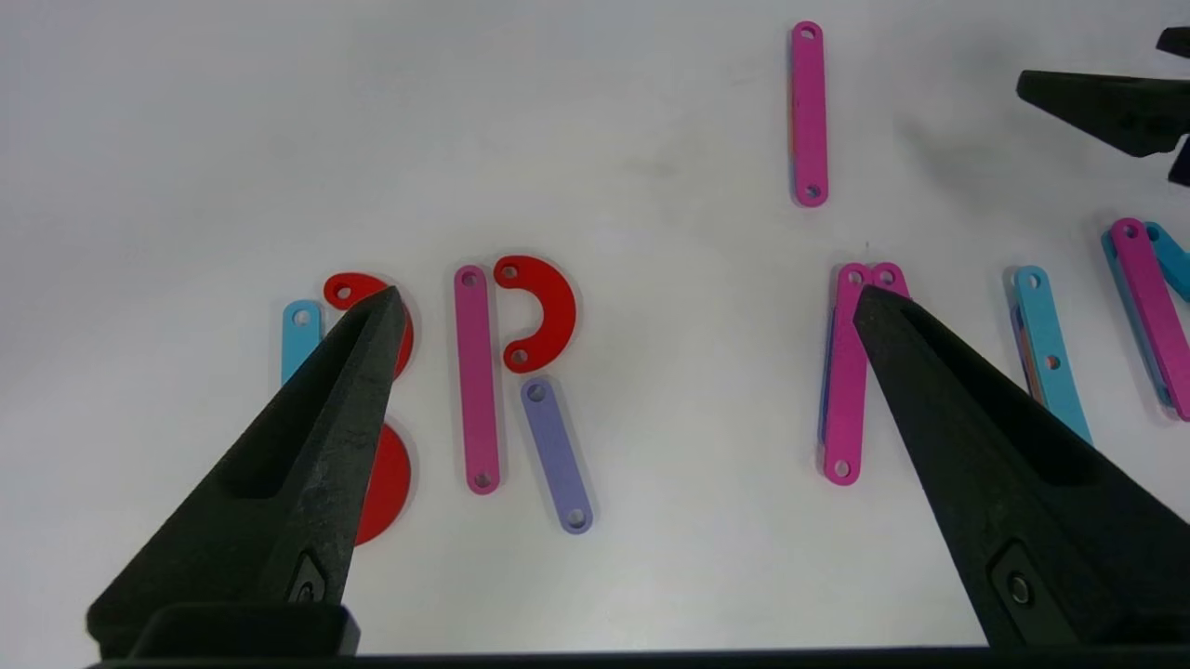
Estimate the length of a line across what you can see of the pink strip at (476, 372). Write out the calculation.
Physical size ≈ 13.0 cm
Opposite edges: (469, 265), (484, 494)
Apparent size = √((484 − 469)² + (494 − 265)²) = 229 px
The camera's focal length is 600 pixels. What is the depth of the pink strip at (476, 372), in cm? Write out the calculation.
Distance = focal length × physical size / apparent size = 600 × 13.0 / 229 = 34.1 cm
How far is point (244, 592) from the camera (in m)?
0.065
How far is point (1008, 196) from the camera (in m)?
0.387
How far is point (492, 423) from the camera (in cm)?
33.1
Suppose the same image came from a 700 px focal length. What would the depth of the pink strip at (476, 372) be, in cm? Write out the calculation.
Distance = focal length × physical size / apparent size = 700 × 13.0 / 229 = 39.7 cm
